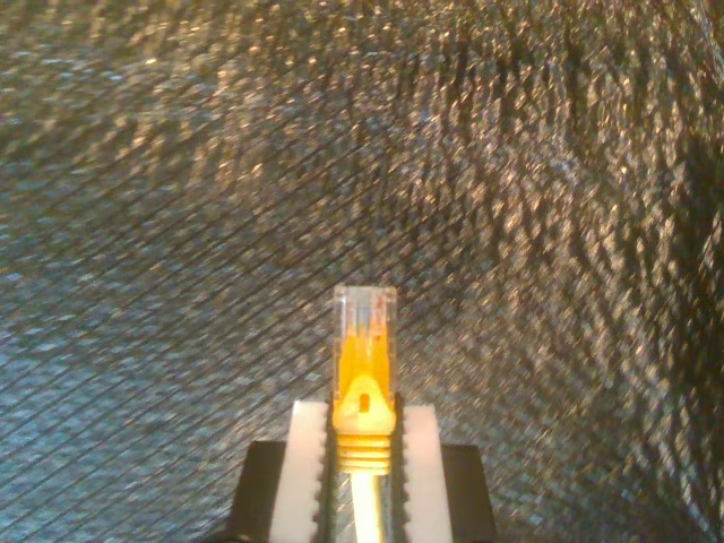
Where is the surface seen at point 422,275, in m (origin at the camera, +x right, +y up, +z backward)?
(0.024, -0.003, -0.316)

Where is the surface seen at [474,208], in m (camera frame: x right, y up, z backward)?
(0.047, 0.027, -0.314)

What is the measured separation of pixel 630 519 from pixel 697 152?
0.580ft

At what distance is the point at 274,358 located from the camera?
1.042ft

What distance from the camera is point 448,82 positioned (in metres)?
0.306

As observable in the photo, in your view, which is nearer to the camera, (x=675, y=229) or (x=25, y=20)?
(x=25, y=20)

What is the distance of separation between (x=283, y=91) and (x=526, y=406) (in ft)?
0.602

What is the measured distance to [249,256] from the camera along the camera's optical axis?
1.022 feet

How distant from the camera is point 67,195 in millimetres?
305

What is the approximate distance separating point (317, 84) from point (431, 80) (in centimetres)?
5.0

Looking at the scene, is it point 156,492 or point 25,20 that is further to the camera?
point 156,492

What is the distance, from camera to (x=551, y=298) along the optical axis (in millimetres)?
321

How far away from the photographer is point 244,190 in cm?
30.8

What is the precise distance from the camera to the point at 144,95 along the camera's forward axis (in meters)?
0.301

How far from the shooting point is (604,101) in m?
0.310

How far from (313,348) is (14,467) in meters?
0.146

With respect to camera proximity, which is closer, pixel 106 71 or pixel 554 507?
pixel 106 71

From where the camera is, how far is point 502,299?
32.0cm

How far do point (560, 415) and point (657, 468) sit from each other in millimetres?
55

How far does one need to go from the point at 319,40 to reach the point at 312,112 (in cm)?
3.1

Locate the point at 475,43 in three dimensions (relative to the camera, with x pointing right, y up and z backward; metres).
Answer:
(0.046, 0.098, -0.304)
